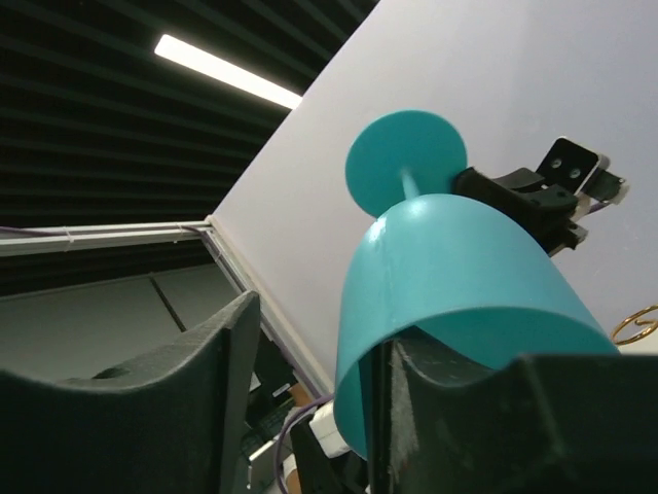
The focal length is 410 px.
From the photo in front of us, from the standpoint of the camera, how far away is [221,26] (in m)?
2.216

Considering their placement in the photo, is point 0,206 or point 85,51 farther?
point 0,206

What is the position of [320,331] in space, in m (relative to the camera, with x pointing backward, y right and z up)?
(-0.874, -0.020, -0.175)

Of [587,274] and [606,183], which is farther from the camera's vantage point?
[587,274]

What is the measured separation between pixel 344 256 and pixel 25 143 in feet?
7.020

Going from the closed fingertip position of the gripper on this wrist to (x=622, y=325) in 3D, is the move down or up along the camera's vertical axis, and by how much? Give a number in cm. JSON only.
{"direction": "down", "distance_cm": 9.5}

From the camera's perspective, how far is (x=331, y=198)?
2.725ft

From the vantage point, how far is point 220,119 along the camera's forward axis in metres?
2.876

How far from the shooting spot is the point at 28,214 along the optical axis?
2475 mm

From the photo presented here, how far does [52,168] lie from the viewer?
2.319 meters

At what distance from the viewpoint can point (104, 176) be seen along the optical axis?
2.586 meters

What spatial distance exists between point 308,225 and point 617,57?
587 millimetres

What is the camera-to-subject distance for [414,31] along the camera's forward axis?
0.716 metres

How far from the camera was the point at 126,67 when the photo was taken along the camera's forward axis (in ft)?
7.076

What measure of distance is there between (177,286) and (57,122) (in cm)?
187.2

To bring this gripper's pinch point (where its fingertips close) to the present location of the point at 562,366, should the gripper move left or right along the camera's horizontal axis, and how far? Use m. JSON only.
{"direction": "right", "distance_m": 0.028}

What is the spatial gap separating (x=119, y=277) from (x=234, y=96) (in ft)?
6.116

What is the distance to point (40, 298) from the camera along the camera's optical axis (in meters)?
2.950

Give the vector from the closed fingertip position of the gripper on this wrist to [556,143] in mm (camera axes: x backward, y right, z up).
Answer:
(-198, 205, 110)

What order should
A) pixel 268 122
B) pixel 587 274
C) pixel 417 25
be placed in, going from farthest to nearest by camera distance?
pixel 268 122, pixel 417 25, pixel 587 274

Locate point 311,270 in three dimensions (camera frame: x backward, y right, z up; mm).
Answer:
(-871, -40, -41)

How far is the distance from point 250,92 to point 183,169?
37.19 inches

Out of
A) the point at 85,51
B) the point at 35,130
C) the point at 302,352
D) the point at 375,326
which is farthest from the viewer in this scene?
the point at 35,130

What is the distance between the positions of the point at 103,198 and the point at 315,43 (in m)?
1.807

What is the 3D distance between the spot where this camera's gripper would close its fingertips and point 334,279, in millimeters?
697

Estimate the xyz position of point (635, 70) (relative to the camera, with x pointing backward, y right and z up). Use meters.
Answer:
(-0.572, 0.437, 0.257)

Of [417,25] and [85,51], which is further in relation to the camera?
[85,51]
